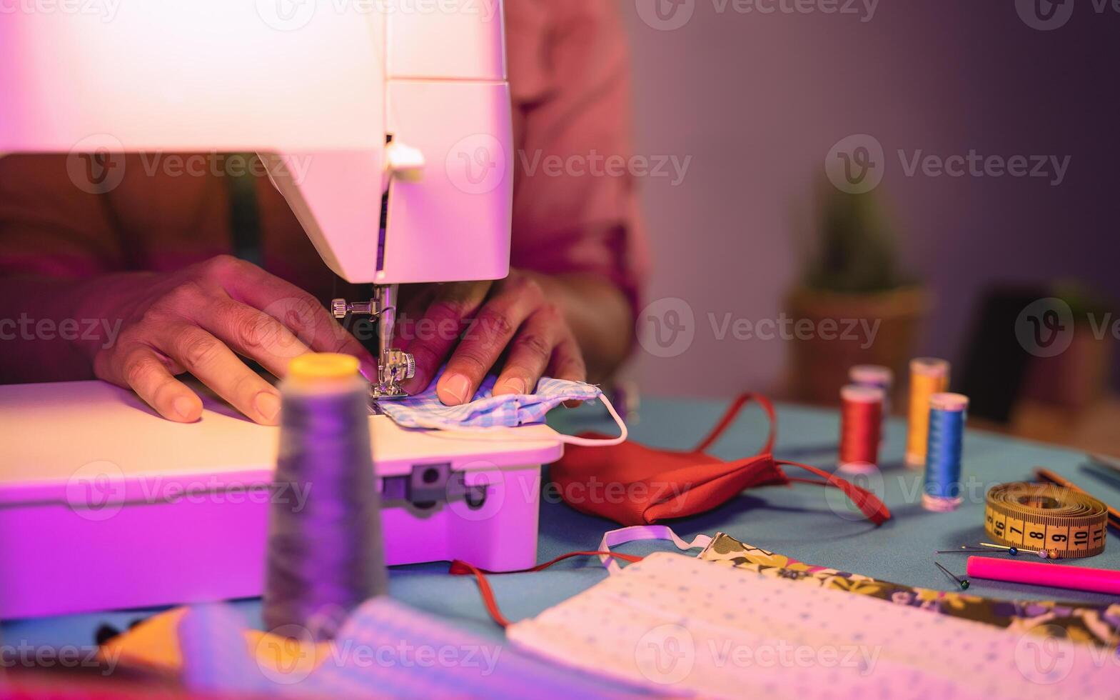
In terms of distance from the camera, by what margin does the spot at pixel x=627, y=508 exceed the thread spool at x=330, y=503? Answer in a sentence.
My estimate is 16.4cm.
I want the one farther from the camera, the red fabric face mask at x=682, y=478 or the spot at pixel x=336, y=483. Answer in a sentence.
That's the red fabric face mask at x=682, y=478.
How far back from the lens is the blue gingham face mask at x=496, y=409? Answer in a sentence.
The blue gingham face mask at x=496, y=409 sits about 79.4cm away.
please estimate depth for the yellow measuring tape at x=1046, y=520
Tell me briefly.
81.9cm from the camera.
What's the camera's distance to the white elastic ear loop at x=521, y=438? Answer in a sentence.
Its depth is about 77.3cm.
What's the depth to the spot at pixel x=215, y=298? Answer in a sentence.
The spot at pixel x=215, y=298 sits about 83.9cm away.
Report the point-to-point distance between the red fabric face mask at x=682, y=478 and the blue gingham face mask at x=496, y=409. Tell me briefly.
About 12.7cm, straight-line.
Find the distance between the spot at pixel x=40, y=118 and the camera. Tell me briefly.
74.5cm, roughly.
